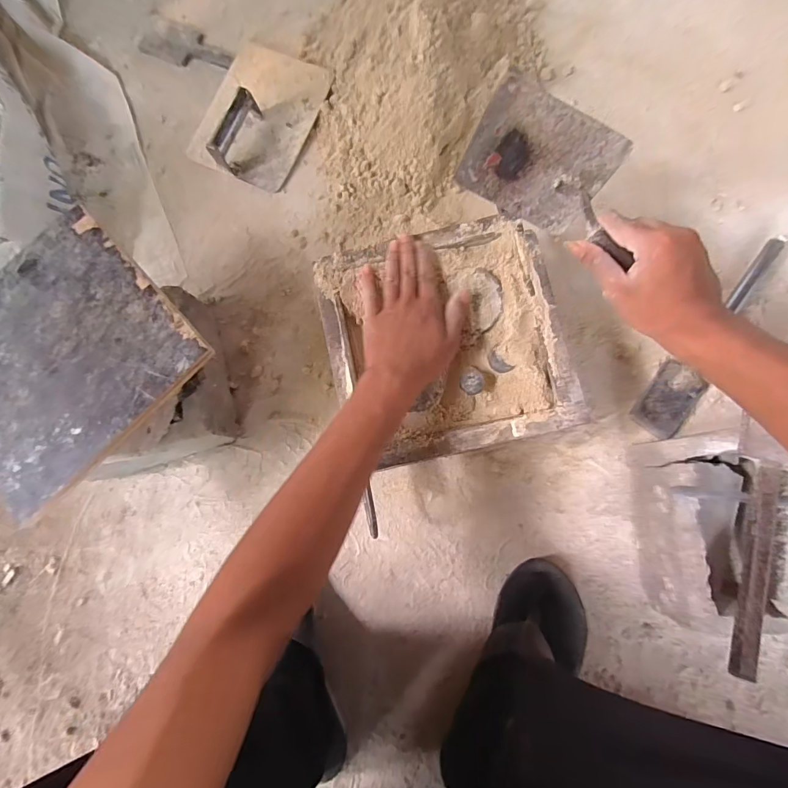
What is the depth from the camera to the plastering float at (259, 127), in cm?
62.6
